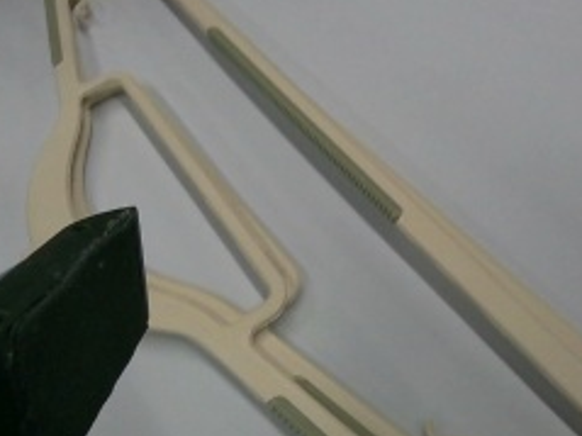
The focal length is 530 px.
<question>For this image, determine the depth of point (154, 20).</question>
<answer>30.2 cm</answer>
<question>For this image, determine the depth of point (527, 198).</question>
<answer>20.9 cm</answer>
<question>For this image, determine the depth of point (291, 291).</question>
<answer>19.7 cm</answer>
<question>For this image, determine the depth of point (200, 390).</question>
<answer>18.2 cm</answer>
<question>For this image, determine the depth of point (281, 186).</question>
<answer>22.6 cm</answer>
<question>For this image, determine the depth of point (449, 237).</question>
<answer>20.2 cm</answer>
